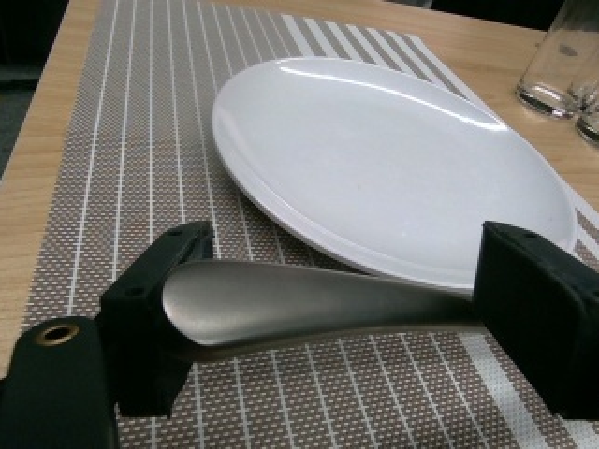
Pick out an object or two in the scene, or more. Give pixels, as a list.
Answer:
- handle (302, 309)

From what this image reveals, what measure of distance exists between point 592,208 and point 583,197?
0.01 metres

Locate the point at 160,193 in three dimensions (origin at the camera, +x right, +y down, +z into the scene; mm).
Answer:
(-62, -14, 183)

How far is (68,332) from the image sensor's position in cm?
6.5

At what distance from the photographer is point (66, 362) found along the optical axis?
58 millimetres

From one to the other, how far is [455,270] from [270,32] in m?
0.28

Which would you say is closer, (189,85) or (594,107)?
(189,85)

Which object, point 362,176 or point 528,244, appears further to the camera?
point 362,176

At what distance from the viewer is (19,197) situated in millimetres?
165

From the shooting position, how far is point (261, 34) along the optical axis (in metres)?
0.34

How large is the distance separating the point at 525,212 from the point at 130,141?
21.2 centimetres

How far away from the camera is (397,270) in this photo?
6.06 inches

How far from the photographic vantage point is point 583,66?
32.3 centimetres

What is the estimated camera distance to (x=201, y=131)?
22.3 cm

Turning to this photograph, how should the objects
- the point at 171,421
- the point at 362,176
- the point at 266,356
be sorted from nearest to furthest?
the point at 171,421, the point at 266,356, the point at 362,176

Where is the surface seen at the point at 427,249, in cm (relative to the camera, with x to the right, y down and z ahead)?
(5.9, 1.2, 18.6)

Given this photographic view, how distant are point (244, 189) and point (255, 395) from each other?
80mm

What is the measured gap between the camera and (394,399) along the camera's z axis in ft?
0.45
